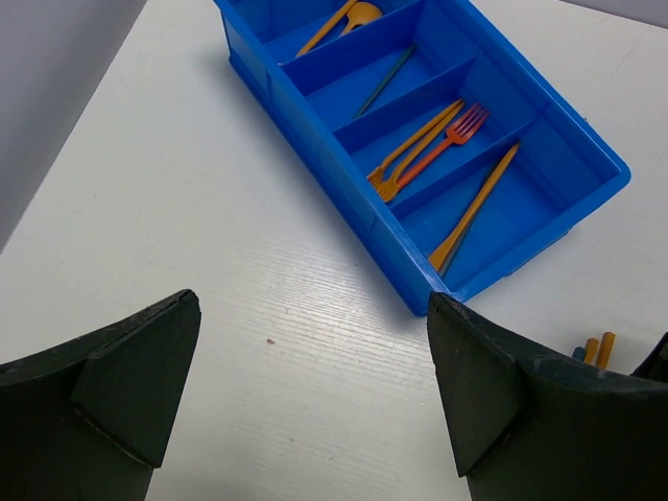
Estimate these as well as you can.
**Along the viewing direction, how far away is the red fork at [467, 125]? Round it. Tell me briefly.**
Roughly 42 cm from the viewpoint.

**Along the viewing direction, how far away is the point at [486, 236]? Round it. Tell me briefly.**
Depth: 39 cm.

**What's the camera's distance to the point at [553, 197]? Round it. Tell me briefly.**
Looks like 39 cm.

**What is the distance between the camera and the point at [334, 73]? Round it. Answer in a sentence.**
The camera is 42 cm from the point at [334, 73].

